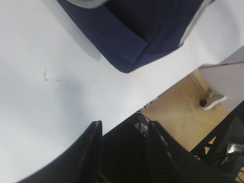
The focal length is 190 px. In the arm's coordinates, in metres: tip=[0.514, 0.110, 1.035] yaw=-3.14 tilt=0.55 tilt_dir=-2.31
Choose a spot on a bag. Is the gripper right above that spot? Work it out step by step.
Bag: at (145, 31)
Spot straight below the gripper: (72, 105)
Error right in the image ≈ 0.056 m
Error up in the image ≈ 0.097 m
Image right, in the arm's axes = (cos(yaw), sin(yaw)) = (cos(-3.14), sin(-3.14)) = (-1.000, -0.002)
Image up, in the arm's axes = (-sin(yaw), cos(yaw)) = (0.002, -1.000)
Move = error right × image right + error up × image up = 0.056 × (-1.000, -0.002) + 0.097 × (0.002, -1.000) = (-0.056, -0.097) m
Goal = tip + move = (0.514, 0.110) + (-0.056, -0.097) = (0.458, 0.013) m
Distance to move = √((-0.056)² + (-0.097)²) = 0.112 m
Lined up (within 0.02 m)? 0.112 ≥ 0.02, so no
